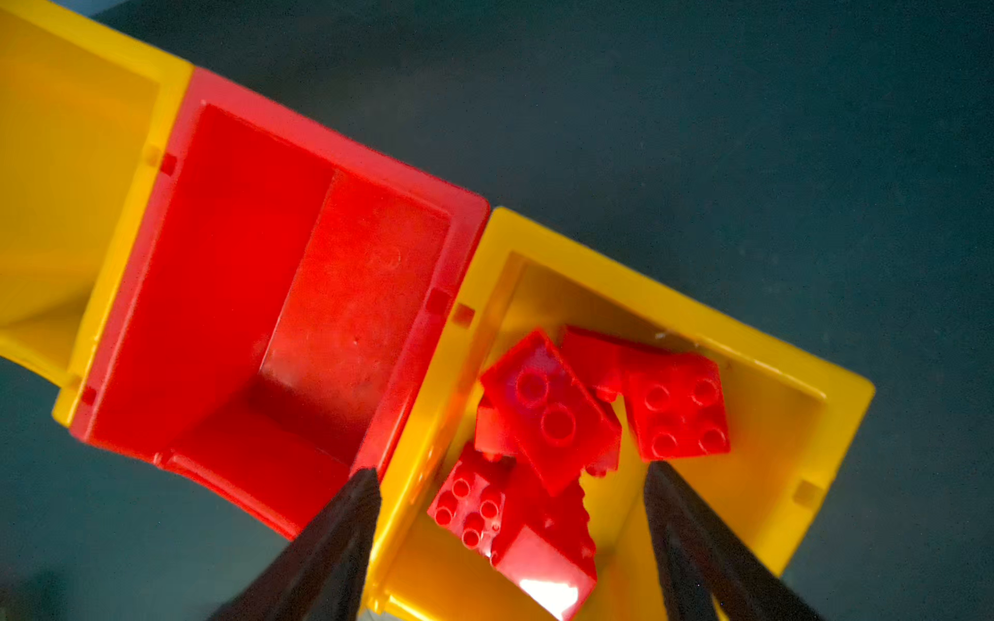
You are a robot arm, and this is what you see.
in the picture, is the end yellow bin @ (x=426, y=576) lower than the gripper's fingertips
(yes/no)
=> Yes
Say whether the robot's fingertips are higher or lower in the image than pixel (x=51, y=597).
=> Higher
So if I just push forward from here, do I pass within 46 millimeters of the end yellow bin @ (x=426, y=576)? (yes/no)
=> No
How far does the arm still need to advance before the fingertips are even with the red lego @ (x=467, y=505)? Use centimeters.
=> 4 centimeters
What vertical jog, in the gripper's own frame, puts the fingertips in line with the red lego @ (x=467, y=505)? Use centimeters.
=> Down by 7 centimeters
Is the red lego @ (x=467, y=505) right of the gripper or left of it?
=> Left
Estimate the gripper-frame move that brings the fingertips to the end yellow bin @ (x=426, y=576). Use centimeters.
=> Left by 3 centimeters; down by 9 centimeters; forward by 3 centimeters
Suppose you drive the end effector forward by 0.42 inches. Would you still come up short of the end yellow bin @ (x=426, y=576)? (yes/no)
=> Yes
